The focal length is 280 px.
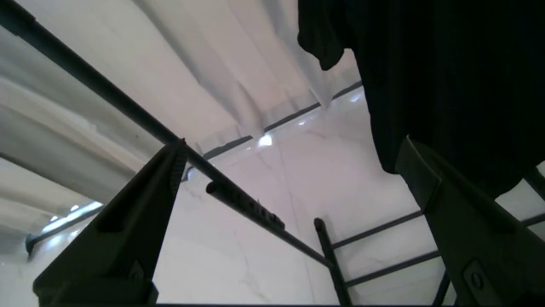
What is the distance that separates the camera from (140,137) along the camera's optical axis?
1.38 meters

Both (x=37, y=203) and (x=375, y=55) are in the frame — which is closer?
(x=375, y=55)

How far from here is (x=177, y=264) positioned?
1366mm

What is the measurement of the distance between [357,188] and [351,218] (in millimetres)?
130

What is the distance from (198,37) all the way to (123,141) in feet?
2.05

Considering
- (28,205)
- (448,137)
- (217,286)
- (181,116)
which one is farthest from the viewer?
(28,205)

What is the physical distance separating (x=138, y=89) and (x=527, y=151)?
4.271ft

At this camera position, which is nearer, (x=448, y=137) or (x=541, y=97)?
(x=541, y=97)

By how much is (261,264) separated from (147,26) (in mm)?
1049

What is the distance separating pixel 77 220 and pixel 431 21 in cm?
223.3

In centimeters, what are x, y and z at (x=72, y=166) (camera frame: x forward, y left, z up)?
(137.9, 100.5, -5.7)

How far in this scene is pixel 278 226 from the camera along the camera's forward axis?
678 mm

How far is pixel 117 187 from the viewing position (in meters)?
1.55

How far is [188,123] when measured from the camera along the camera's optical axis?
1.45 m

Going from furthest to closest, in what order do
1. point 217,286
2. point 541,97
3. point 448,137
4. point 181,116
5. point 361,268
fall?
point 181,116 > point 217,286 > point 361,268 > point 448,137 > point 541,97

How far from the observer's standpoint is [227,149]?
62.41 inches

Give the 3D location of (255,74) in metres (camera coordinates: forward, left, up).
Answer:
(1.293, 0.075, 0.379)

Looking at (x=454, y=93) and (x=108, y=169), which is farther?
(x=108, y=169)

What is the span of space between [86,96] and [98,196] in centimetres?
58.9

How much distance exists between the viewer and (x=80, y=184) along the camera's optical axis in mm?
1401

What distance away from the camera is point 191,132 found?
1.50 meters

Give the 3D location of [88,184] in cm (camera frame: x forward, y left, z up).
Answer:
(144.0, 96.2, -15.5)

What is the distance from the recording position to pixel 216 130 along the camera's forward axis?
1.52m
